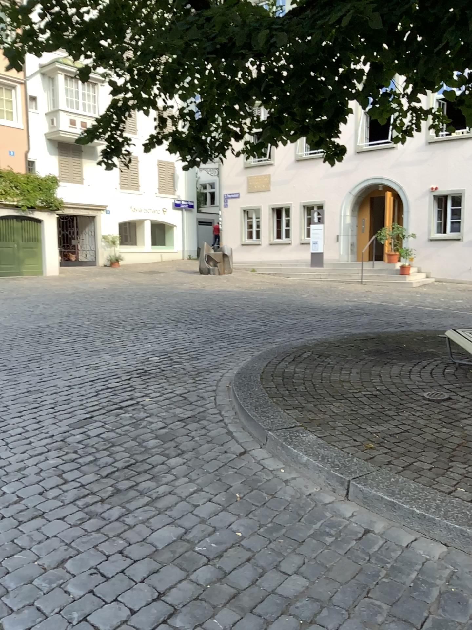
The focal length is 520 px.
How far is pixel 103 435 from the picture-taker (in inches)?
150

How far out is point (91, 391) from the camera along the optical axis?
15.8 ft

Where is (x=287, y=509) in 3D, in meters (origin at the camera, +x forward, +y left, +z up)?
(2.73, -0.26, -1.03)

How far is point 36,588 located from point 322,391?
2.88 metres

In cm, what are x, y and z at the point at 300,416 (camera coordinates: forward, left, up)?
(392, -47, -77)

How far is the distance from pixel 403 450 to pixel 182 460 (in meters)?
1.40

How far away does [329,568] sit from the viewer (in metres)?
2.26

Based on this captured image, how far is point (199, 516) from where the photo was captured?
2.69 metres

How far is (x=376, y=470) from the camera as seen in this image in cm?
296

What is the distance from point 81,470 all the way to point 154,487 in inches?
21.8

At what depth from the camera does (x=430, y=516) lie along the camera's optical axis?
252 centimetres

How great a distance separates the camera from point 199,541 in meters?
2.47

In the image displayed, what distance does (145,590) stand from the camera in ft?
7.04

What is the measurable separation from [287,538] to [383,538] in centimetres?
45

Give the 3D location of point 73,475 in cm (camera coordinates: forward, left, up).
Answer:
(319, 100, -99)

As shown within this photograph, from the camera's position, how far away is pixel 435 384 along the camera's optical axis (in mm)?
4703
